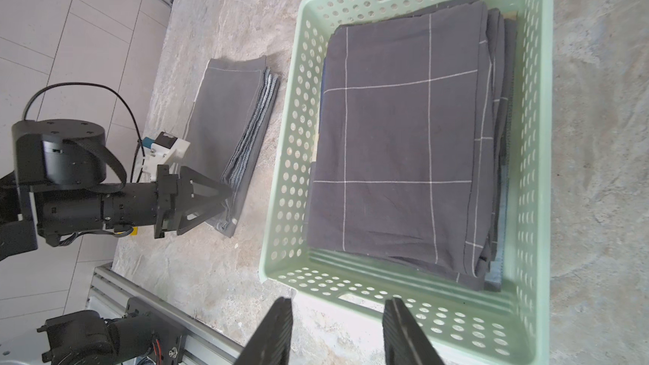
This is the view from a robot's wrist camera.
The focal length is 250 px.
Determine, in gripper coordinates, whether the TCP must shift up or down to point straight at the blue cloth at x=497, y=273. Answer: Shift down.
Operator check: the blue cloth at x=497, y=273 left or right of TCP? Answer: That's right.
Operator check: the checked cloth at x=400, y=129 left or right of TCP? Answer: That's right.
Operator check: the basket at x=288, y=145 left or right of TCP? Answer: That's left.
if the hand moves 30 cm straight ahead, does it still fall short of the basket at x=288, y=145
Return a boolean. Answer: False
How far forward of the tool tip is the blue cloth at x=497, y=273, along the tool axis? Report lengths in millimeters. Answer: 108 mm from the fingertips.
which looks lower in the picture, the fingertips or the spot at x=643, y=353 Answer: The spot at x=643, y=353 is lower in the picture.
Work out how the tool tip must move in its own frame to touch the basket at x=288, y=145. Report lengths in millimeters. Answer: Move 63 mm to the left, 30 mm down and 212 mm forward.
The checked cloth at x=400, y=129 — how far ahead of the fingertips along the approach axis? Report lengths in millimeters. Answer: Roughly 188 mm.
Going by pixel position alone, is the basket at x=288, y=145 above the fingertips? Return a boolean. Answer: True.
